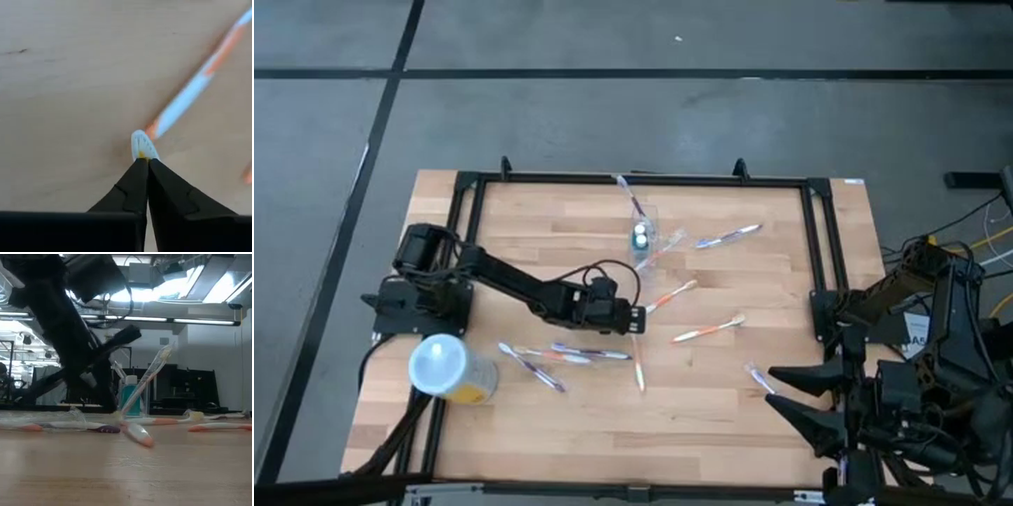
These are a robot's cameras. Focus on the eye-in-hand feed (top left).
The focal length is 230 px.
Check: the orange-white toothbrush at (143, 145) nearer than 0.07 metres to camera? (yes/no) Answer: No.
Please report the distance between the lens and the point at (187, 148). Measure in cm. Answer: 15.0
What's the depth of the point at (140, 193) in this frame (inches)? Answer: 2.7
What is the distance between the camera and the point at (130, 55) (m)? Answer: 0.128
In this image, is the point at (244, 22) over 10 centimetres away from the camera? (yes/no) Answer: Yes.
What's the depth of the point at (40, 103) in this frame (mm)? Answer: 105
